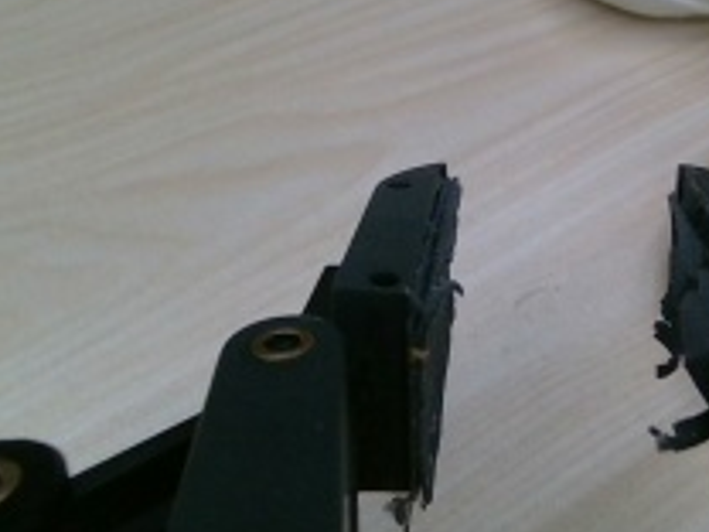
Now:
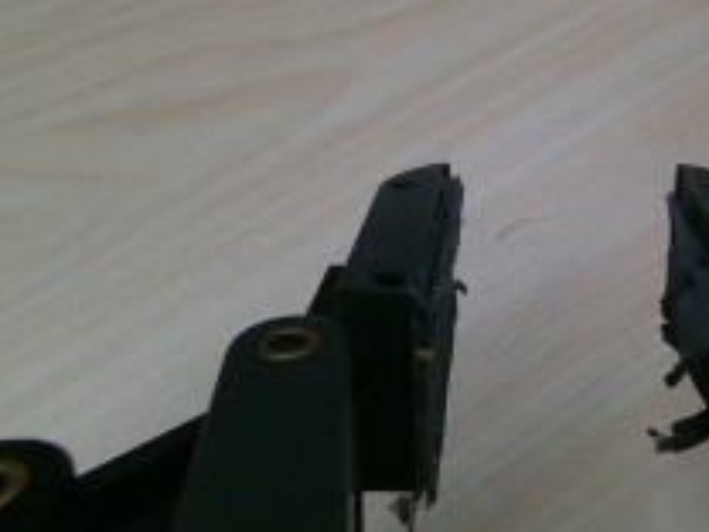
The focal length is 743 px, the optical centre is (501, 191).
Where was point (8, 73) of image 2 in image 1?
[77, 138]
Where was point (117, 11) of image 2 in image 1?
[175, 84]
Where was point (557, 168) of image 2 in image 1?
[570, 241]
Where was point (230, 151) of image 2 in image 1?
[274, 216]
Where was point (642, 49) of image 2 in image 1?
[651, 131]
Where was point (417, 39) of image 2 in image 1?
[445, 116]
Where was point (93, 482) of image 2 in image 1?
on the gripper
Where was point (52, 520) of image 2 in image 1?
on the gripper
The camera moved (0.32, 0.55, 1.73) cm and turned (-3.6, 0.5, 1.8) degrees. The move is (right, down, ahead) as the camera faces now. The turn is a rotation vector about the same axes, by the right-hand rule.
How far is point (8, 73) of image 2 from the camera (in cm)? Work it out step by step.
Same point in image 1: (77, 138)
Lens distortion: small
Without the rotation = (77, 138) rotated by (3.6, -0.5, -1.8) degrees = (64, 104)
Shift in x = 64 − 8 = 56 px
Pixels from centre = 64 − 501 = -437 px
Depth = (focal length × move right − pixels from centre × move ahead) ÷ shift = (743 × 0.32 − (-437) × 1.73) ÷ 56 = (237.76 − (-756.01)) ÷ 56 = 993.77 ÷ 56 = 17.7 cm
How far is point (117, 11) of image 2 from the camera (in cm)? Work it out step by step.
Same point in image 1: (175, 84)
Lens distortion: small
Without the rotation = (175, 84) rotated by (3.6, -0.5, -1.8) degrees = (160, 46)
Shift in x = 160 − 117 = 43 px
Pixels from centre = 160 − 501 = -341 px
Depth = (focal length × move right − pixels from centre × move ahead) ÷ shift = (743 × 0.32 − (-341) × 1.73) ÷ 43 = (237.76 − (-589.93)) ÷ 43 = 827.69 ÷ 43 = 19.2 cm
